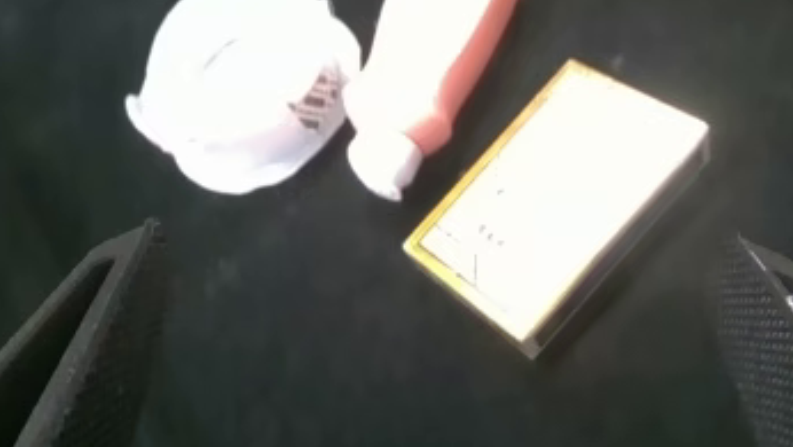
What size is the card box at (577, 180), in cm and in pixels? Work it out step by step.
True size ~ 9.5 cm
Edge pixels: (466, 303), (651, 99)
Size in pixels = sqrt((651 - 466)**2 + (303 - 99)**2) = 275 px
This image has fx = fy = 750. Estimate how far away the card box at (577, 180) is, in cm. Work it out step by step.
Depth = focal length * true size / size in pixels = 750 * 9.5 / 275 = 25.9 cm
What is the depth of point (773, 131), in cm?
25.1
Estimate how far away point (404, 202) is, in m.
0.30
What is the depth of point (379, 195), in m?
0.31
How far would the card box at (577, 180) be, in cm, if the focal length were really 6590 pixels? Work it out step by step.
Depth = focal length * true size / size in pixels = 6590 * 9.5 / 275 = 227.7 cm
